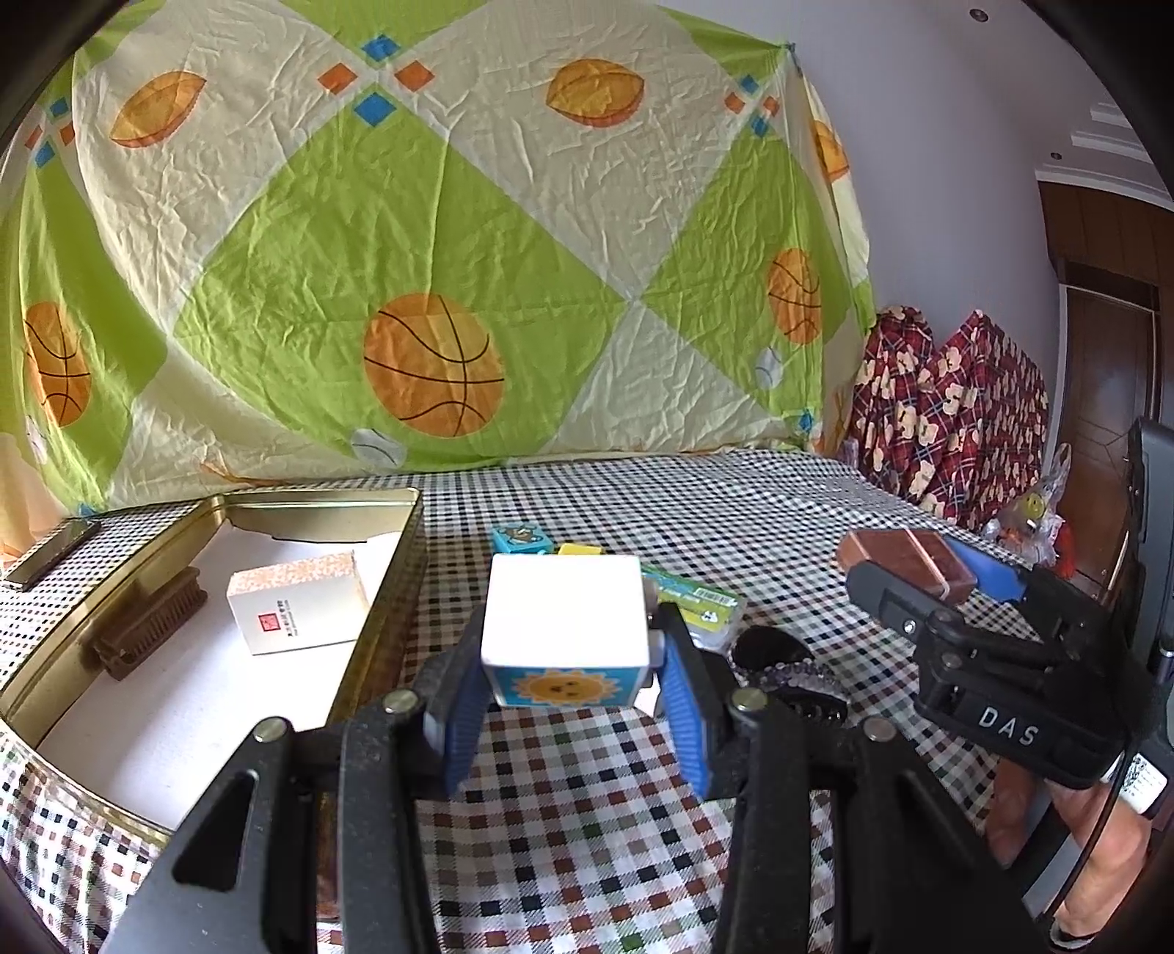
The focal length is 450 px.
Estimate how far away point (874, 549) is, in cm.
15.7
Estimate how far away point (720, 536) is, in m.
0.39
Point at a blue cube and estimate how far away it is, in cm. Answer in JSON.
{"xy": [511, 538], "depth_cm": 30.2}
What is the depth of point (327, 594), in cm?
20.8
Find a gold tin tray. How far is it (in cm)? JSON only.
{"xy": [275, 511], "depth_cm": 31.2}
